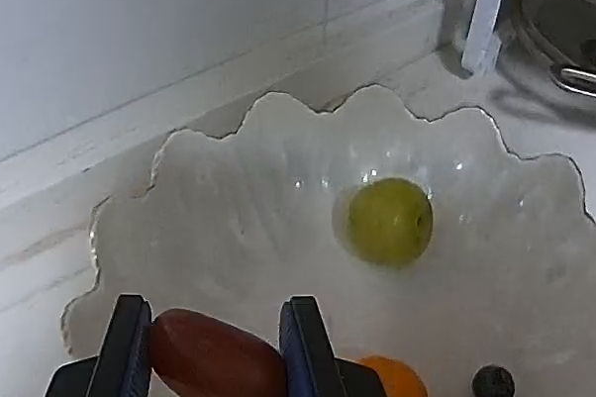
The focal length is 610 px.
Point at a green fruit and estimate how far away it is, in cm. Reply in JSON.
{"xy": [389, 212], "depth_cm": 31.1}
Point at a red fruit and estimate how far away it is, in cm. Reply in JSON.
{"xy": [213, 363], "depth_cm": 10.9}
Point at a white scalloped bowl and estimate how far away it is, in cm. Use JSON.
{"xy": [521, 283], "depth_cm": 30.7}
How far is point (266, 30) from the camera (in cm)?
39.6
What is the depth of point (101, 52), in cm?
32.8
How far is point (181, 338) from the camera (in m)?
0.113
